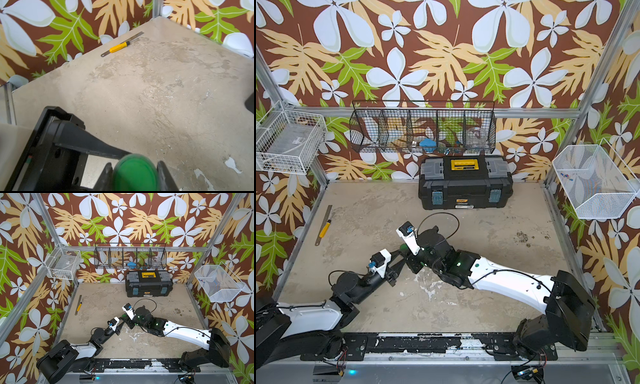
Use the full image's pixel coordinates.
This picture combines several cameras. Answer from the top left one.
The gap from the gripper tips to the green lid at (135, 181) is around 1.3 centimetres.
